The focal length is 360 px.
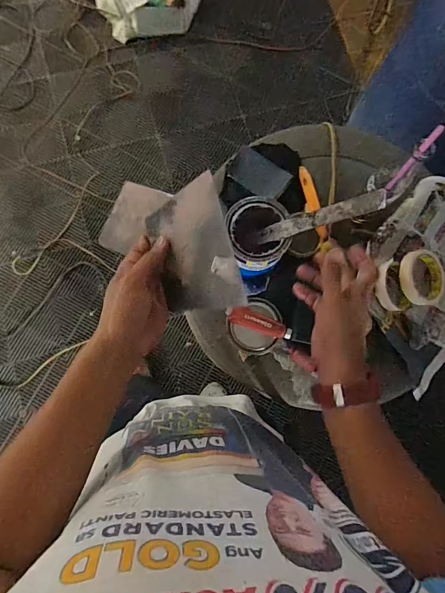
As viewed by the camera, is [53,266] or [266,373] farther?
[53,266]

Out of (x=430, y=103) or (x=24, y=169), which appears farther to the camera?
(x=24, y=169)

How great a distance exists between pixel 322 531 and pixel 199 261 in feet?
0.89

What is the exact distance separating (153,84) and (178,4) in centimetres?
35.1

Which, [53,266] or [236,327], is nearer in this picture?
[236,327]

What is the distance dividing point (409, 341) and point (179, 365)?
97.4 cm

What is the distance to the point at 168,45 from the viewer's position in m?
1.64

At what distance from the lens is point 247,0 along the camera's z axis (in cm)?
190.0

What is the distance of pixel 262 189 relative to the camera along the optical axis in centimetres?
67.3

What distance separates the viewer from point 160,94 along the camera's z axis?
161.5cm

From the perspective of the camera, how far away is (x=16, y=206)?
148.3cm

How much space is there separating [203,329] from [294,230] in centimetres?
25.0

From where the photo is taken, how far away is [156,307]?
0.41 metres

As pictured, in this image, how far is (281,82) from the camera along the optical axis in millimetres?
1629

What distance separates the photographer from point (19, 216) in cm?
147.8

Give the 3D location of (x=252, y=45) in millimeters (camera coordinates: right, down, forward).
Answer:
(129, -1078, 1545)

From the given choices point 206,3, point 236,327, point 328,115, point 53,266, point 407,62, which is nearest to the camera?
point 236,327

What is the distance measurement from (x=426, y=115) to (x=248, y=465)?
118.8 cm

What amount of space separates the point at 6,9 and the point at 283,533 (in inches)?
87.75

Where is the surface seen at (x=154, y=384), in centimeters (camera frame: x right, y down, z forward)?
(-26.9, 34.4, 141.1)

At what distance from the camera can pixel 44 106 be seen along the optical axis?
5.122ft

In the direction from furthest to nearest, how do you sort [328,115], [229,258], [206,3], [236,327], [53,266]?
[206,3] > [328,115] > [53,266] > [236,327] > [229,258]

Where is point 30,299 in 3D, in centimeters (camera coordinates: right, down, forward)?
(-77.6, 1.1, 145.8)
